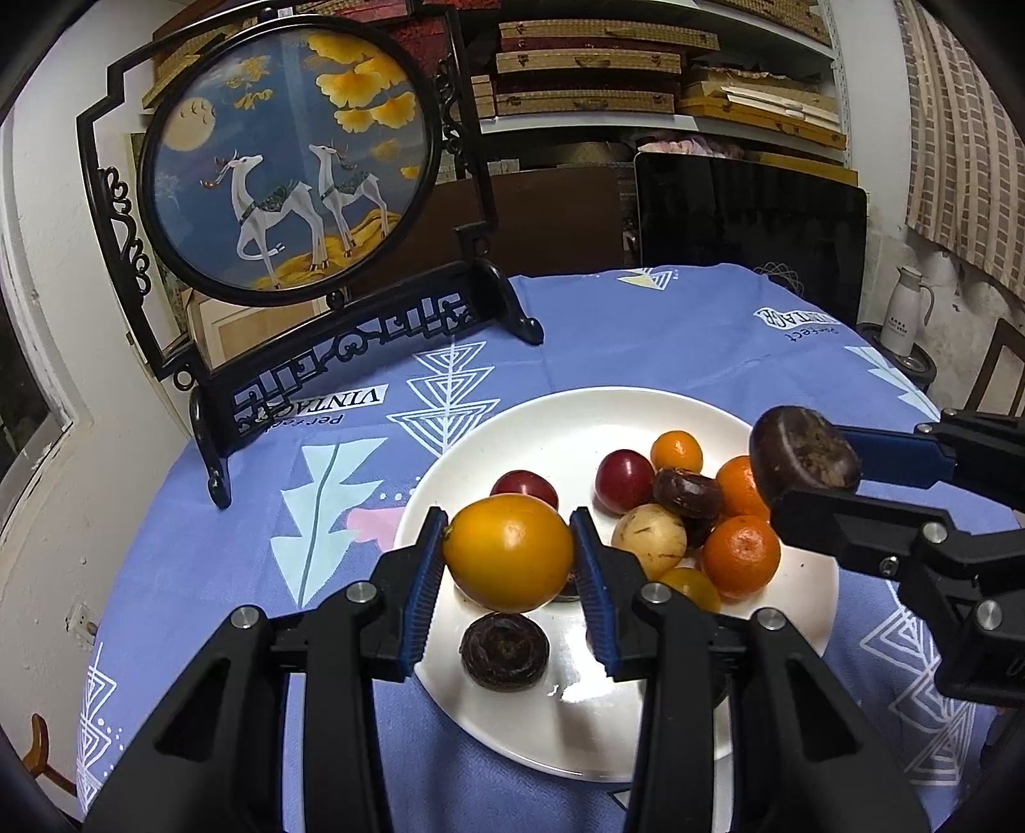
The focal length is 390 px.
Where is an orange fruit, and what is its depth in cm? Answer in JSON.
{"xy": [507, 548], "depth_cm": 9.9}
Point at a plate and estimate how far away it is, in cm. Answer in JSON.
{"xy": [574, 724], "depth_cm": 14.2}
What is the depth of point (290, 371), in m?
0.36
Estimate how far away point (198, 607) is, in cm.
20.8
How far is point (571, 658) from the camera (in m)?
0.17
